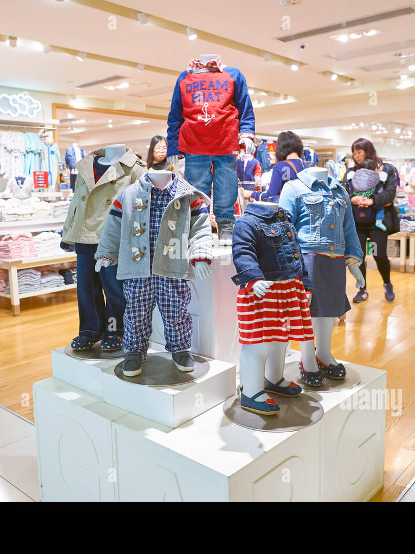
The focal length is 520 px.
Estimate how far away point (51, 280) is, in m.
6.195
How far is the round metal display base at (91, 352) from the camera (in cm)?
251.6
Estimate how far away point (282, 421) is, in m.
2.008
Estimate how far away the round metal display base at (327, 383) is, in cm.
233.8
